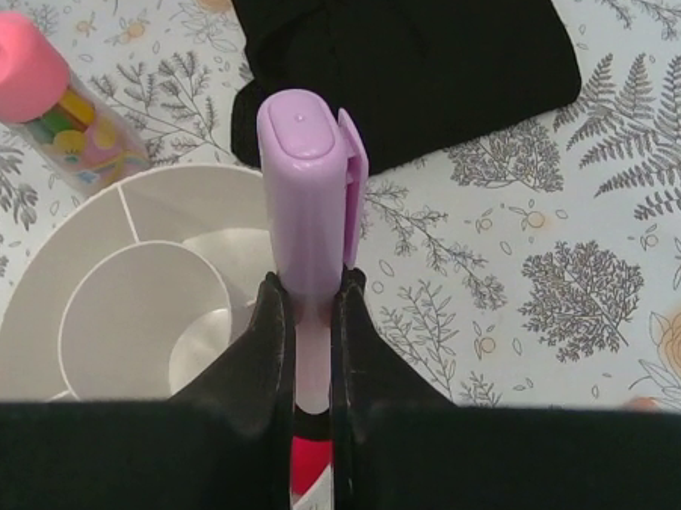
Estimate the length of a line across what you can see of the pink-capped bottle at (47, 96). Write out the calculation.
True span ≈ 3.7 cm
Opposite edges: (16, 129), (72, 72)
Span in pixels = √((72 - 16)² + (129 - 72)²) = 80 px
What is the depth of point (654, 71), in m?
0.33
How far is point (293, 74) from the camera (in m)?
0.35
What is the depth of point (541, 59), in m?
0.33
